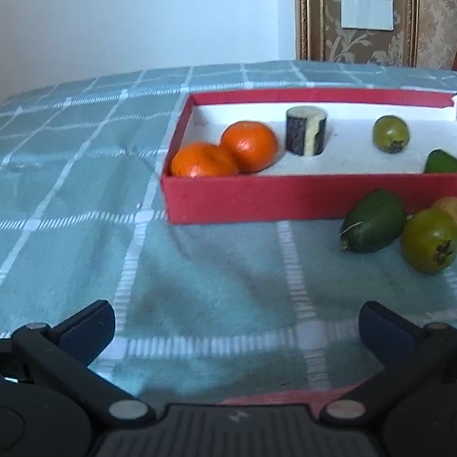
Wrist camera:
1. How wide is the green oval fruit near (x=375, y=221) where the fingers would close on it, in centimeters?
Roughly 3.0 centimeters.
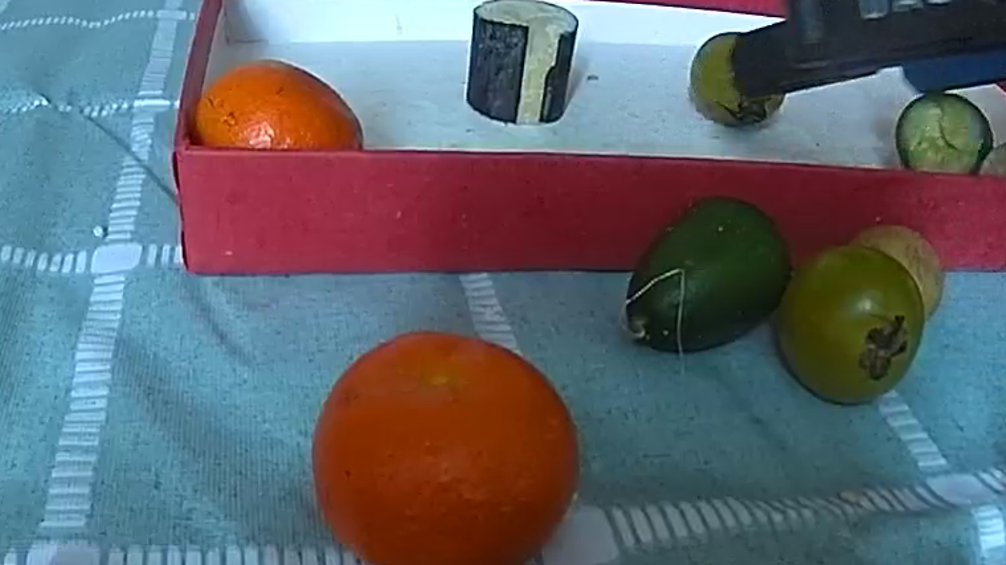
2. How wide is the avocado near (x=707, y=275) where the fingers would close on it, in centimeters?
Roughly 3.0 centimeters.
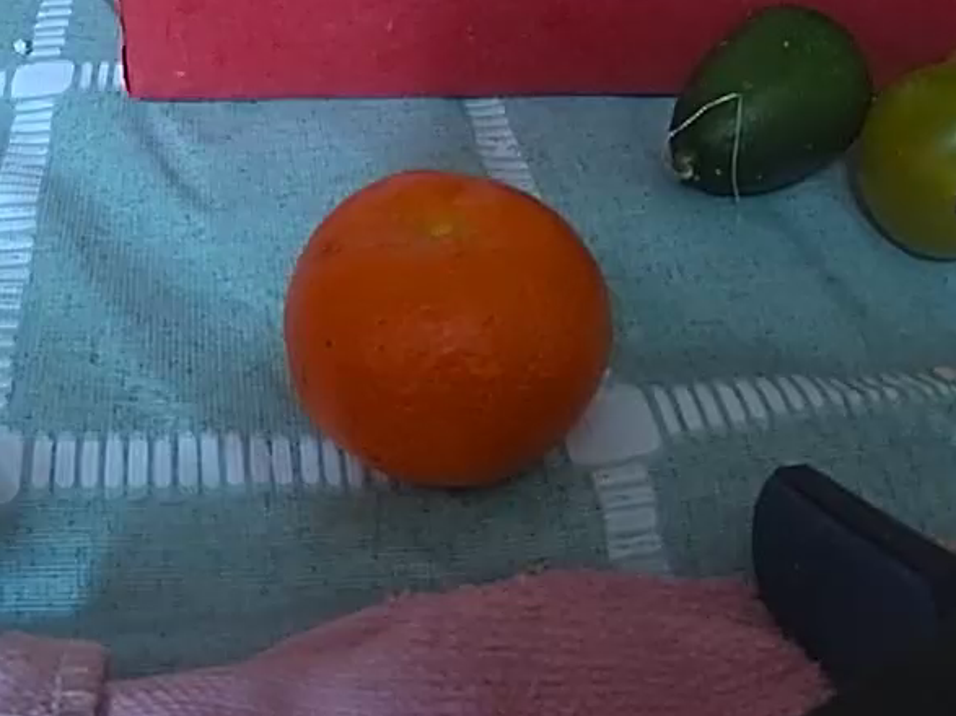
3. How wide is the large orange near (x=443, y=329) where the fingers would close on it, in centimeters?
Roughly 4.3 centimeters.
